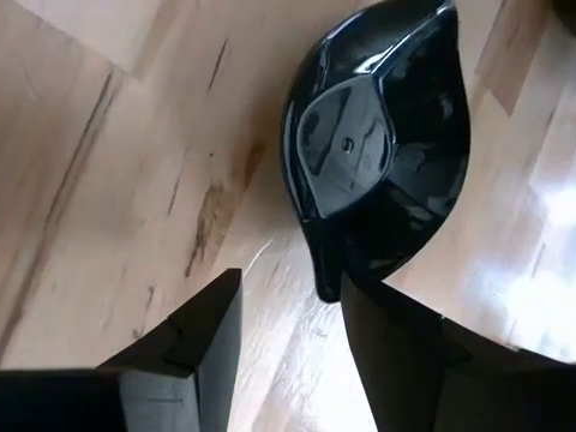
1. i need the depth for the plate at (x=379, y=132)
I'd say 14.1 cm.
2. i need the depth for the point at (x=76, y=100)
I'd say 9.5 cm.
3. i need the depth for the point at (x=388, y=367)
I'd say 7.9 cm.
